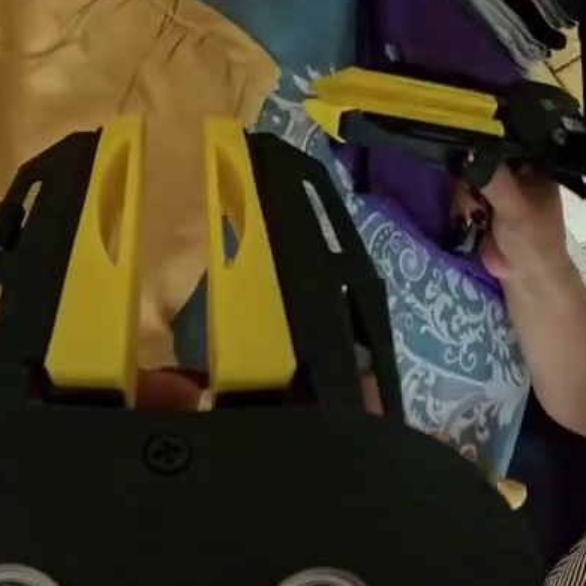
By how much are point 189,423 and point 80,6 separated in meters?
0.338

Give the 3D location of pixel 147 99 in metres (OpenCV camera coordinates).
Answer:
(-0.107, -0.142, 0.279)

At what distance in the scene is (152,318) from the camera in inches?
10.72

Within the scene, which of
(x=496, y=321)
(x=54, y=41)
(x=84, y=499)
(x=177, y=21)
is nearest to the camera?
(x=84, y=499)

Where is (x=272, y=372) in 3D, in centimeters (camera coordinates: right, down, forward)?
(-0.3, 1.4, 7.4)

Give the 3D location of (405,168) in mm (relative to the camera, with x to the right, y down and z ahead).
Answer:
(130, -130, 465)

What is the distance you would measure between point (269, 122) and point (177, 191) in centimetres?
12.8

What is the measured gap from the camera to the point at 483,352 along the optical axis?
21.10 inches

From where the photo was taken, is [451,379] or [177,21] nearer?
[177,21]

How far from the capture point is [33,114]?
22.2 cm

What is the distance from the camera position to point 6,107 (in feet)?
0.671

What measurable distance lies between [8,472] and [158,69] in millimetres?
318

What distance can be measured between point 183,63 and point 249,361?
0.307 metres

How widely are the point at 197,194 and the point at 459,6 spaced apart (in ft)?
2.188

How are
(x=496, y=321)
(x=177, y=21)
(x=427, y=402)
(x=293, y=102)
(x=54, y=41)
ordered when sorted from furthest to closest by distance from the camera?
(x=496, y=321) > (x=427, y=402) > (x=293, y=102) > (x=177, y=21) > (x=54, y=41)

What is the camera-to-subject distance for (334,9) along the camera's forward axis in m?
0.449

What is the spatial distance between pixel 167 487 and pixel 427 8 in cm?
69.5

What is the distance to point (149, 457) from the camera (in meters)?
0.057

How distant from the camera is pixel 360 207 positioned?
42.9 centimetres

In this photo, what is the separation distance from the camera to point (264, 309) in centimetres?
8.0

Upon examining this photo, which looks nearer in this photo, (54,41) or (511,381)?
(54,41)

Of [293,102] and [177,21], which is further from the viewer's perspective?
[293,102]

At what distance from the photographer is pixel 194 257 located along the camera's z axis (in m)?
0.297
